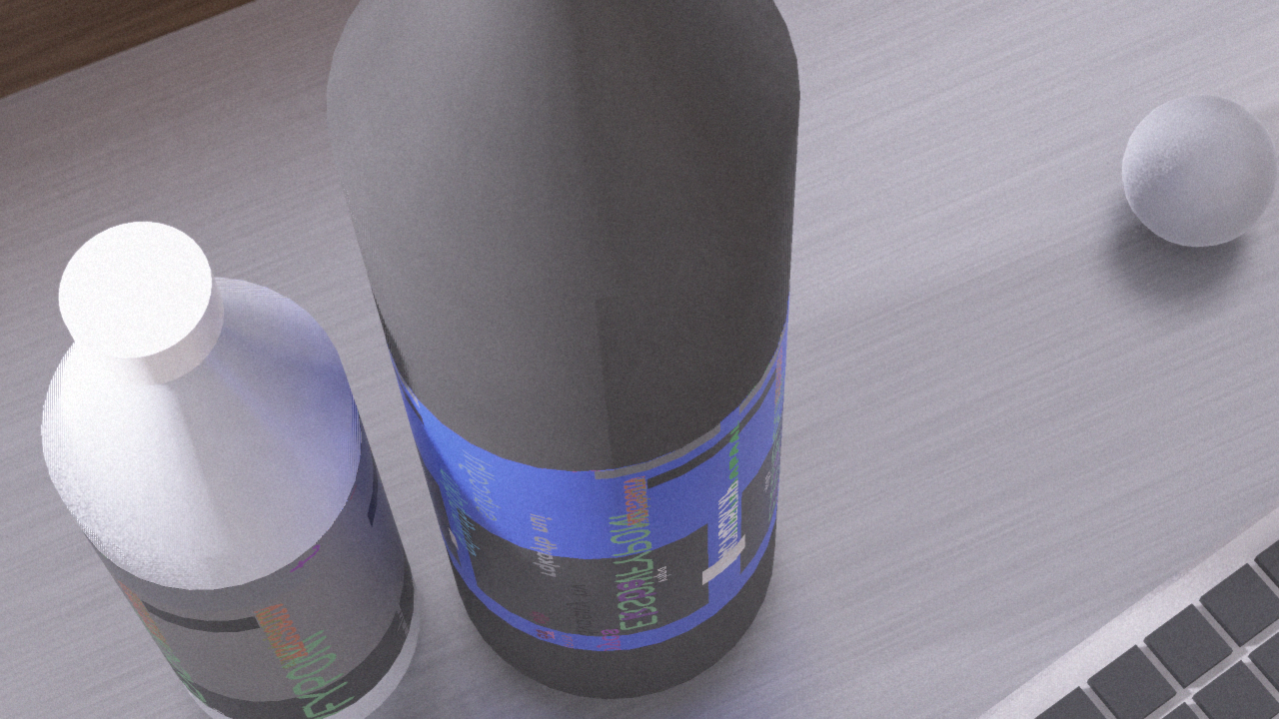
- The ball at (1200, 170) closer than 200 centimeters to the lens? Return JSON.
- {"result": true}
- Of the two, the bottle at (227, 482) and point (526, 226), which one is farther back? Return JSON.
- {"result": "bottle at (227, 482)"}
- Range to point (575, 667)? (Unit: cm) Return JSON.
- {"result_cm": 61.5}
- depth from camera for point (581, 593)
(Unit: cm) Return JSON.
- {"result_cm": 56.3}
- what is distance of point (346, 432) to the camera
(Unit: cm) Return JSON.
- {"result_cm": 52.2}
